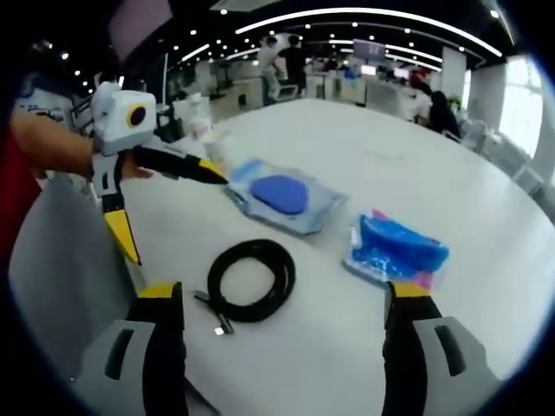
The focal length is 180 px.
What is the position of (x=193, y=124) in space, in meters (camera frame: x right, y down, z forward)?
(-0.211, -0.194, 0.379)

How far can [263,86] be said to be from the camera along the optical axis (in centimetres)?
306.2

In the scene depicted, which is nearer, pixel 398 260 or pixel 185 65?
pixel 398 260

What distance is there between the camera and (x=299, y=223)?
0.260m

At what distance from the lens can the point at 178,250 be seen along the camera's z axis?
240 millimetres

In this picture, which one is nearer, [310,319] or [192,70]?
[310,319]

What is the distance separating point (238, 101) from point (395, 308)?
5565mm

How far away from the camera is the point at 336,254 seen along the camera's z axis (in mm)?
225

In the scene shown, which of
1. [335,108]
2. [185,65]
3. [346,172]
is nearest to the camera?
[346,172]

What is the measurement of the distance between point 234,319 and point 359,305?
0.136 metres

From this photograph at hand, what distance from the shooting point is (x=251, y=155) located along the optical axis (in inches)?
17.62

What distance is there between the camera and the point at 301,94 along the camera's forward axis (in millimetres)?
2863

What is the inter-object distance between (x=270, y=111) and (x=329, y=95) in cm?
343.2

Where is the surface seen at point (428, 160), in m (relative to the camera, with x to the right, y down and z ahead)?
(0.447, -0.133, 0.414)

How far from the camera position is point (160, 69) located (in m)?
0.495

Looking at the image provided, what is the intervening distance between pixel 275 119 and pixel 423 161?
1.870 ft

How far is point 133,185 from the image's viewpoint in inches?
15.75
